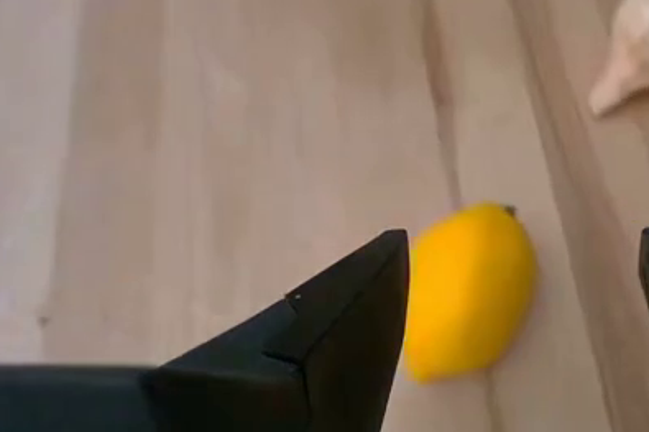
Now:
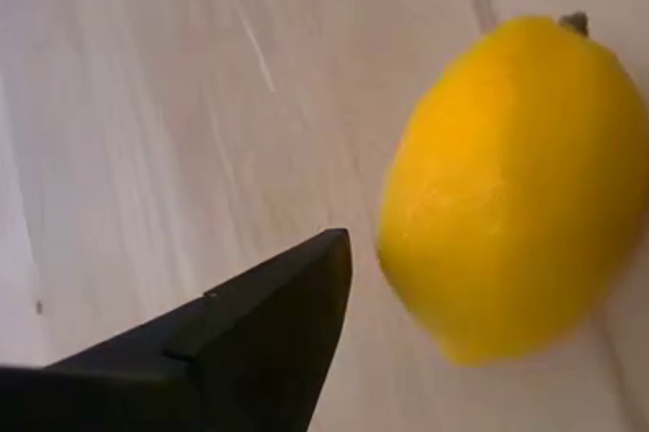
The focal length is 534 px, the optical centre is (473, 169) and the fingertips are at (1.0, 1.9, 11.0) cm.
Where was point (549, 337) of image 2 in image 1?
[467, 373]
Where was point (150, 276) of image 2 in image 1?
[165, 309]
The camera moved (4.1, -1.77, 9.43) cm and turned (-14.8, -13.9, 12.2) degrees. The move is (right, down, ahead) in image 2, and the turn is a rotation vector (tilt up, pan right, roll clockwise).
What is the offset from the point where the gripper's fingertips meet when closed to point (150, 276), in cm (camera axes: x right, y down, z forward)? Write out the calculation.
Match in image 1: (165, 309)
Lens distortion: small
Without the rotation = (165, 309) rotated by (14.8, 13.9, -12.2) degrees = (345, 203)
Shift in x = 345 - 150 = 195 px
Pixels from centre = 345 - 473 = -128 px
Depth = (focal length · move right - pixels from centre · move ahead) / shift = (534 · 4.1 - (-128) · 9.43) / 195 = (2189.4 - (-1207.04)) / 195 = 3396.44 / 195 = 17.4 cm
Right of the camera ≈ -10.7 cm
Down from the camera ≈ 3.5 cm
Offset = (right, down, depth) - fingertips = (-10.7, 3.5, 17.4) - (1.0, 1.9, 11.0) = (-11.7, 1.6, 6.4) cm
If I closed now, would that point be between the fingertips? no
